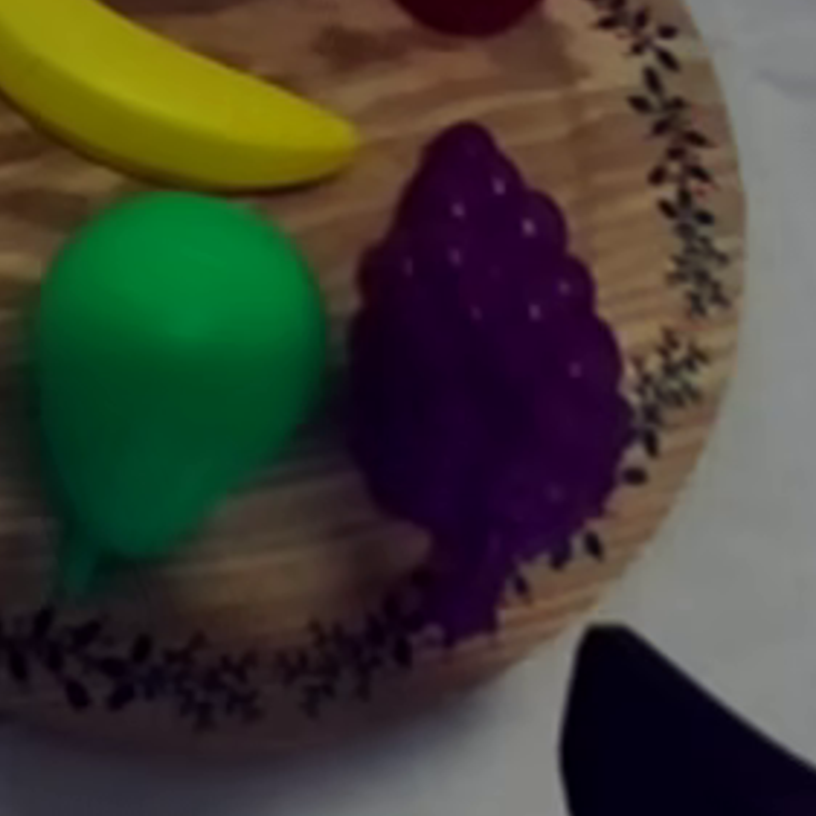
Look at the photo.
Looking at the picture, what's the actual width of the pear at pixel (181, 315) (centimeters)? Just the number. 6.2
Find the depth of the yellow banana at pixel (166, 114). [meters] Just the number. 0.252
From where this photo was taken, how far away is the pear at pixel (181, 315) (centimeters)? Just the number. 22.6
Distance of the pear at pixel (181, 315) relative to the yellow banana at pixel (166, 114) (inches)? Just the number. 2.2
